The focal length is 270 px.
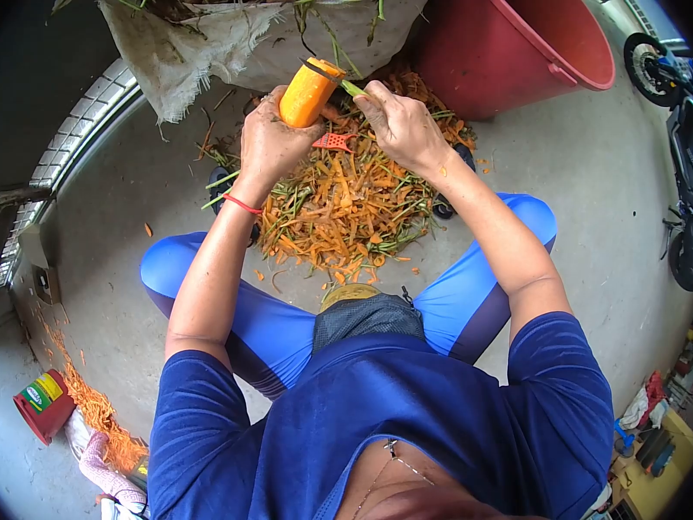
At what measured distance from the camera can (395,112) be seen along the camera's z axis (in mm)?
242

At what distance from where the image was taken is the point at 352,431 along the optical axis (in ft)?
0.64

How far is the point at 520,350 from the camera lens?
0.23 metres

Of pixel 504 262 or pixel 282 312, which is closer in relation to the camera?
pixel 504 262

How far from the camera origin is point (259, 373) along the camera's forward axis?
15.35 inches

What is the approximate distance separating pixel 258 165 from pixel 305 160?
461 millimetres

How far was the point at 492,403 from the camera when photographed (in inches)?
7.11

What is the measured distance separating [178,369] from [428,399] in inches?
9.45

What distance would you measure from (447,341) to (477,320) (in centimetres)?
6.4

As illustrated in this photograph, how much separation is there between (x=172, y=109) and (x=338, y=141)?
0.42 metres

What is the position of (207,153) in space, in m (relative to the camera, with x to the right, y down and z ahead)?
(-0.442, -0.341, 0.717)

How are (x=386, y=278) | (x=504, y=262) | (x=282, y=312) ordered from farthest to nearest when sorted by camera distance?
1. (x=386, y=278)
2. (x=282, y=312)
3. (x=504, y=262)

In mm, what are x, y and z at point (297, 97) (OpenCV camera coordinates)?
(-52, -175, 244)

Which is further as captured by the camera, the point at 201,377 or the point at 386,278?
the point at 386,278

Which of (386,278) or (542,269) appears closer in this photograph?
(542,269)

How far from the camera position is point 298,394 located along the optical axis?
242 millimetres

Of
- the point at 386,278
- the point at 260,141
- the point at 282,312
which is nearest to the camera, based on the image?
the point at 260,141

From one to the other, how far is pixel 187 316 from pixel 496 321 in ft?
1.51

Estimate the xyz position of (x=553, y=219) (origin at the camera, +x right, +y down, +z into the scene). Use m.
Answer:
(0.333, -0.065, 0.329)

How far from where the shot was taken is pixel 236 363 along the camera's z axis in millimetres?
386

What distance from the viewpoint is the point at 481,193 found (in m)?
0.28

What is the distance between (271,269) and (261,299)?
1.433 feet

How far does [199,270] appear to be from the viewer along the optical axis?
26.9cm
